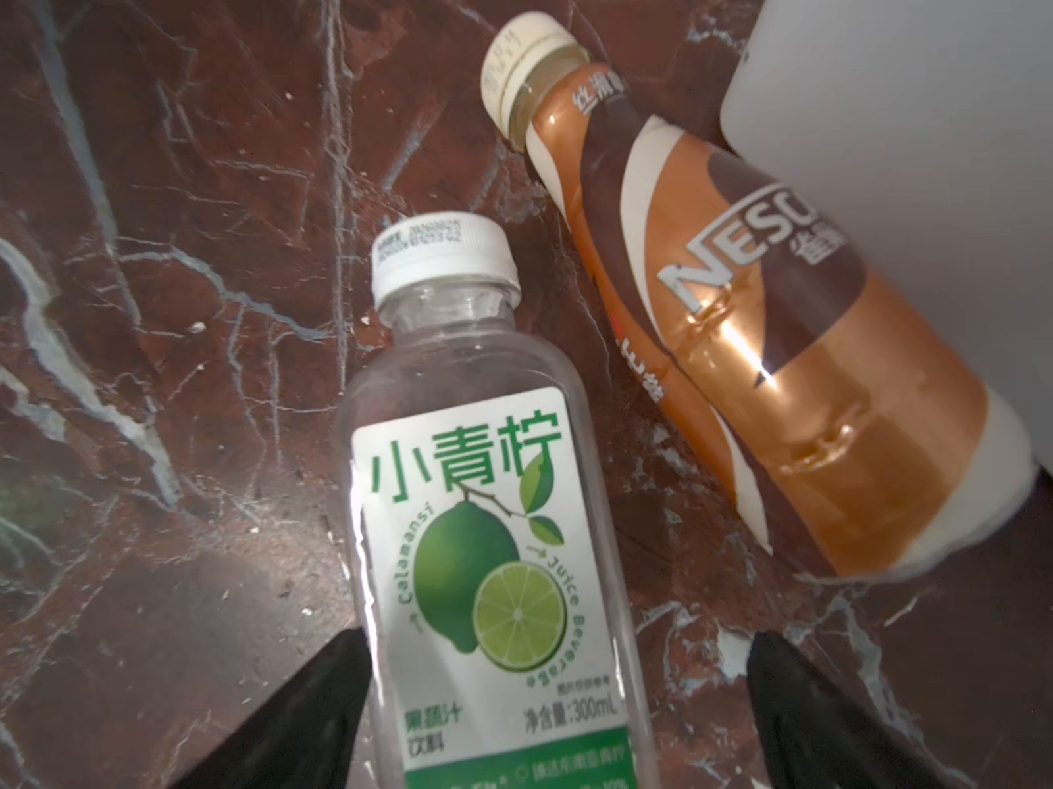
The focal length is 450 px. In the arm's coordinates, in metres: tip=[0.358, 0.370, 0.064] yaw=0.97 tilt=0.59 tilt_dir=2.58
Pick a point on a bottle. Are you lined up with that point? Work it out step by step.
Bottle: at (509, 699)
Spot straight below the gripper: (548, 635)
Gap right in the image ≈ -0.009 m
Gap up in the image ≈ -0.013 m
Image right, in the arm's axes = (cos(yaw), sin(yaw)) = (cos(0.97), sin(0.97)) = (0.565, 0.825)
Image up, in the arm's axes = (-sin(yaw), cos(yaw)) = (-0.825, 0.565)
Move = gap right * image right + gap up * image up = -0.009 * (0.565, 0.825) + (-0.013) * (-0.825, 0.565) = (0.006, -0.015) m
Goal = tip + move = (0.358, 0.370) + (0.006, -0.015) = (0.364, 0.355) m
Distance to move = sqrt(0.006^2 + (-0.015)^2) = 0.016 m
Lined up (within 0.02 m)? 0.016 < 0.02, so yes
